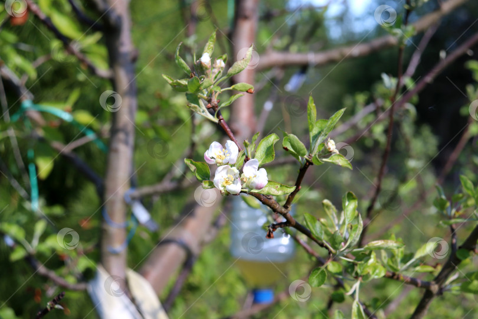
the apple blossom cluster at 232,173 end-to-end length ... 6.2 cm
estimated width of the white tag on branch at 143,215 ... 2.2 cm
distance the apple blossom cluster at 232,173 to the white tag on branch at 143,215 ... 49.1 cm
depth order the apple blossom cluster at 232,173 vs the thin twig at 388,137 - farther ... the thin twig
